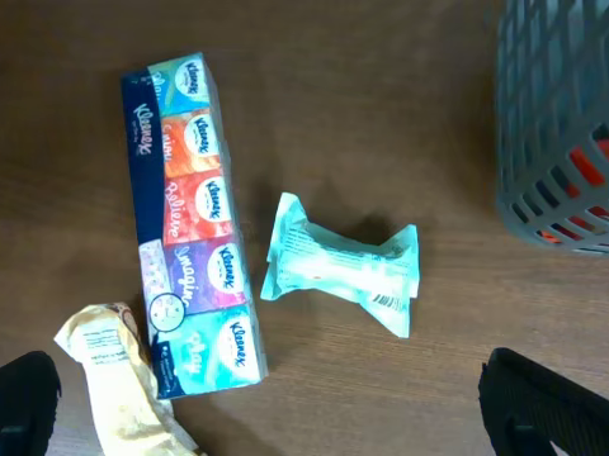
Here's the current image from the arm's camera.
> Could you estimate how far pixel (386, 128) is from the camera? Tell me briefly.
From where the picture was taken, pixel (386, 128) is about 0.376 m away.
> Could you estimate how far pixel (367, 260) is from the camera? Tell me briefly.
From where the picture was taken, pixel (367, 260) is about 0.294 m away.
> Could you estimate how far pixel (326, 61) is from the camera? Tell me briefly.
From where the picture was taken, pixel (326, 61) is about 0.399 m away.
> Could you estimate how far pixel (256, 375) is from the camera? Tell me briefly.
From where the picture was taken, pixel (256, 375) is about 0.273 m away.
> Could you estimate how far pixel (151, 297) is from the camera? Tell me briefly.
From where the picture was taken, pixel (151, 297) is about 0.287 m away.
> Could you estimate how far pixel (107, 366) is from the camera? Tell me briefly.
From where the picture was taken, pixel (107, 366) is about 0.265 m away.
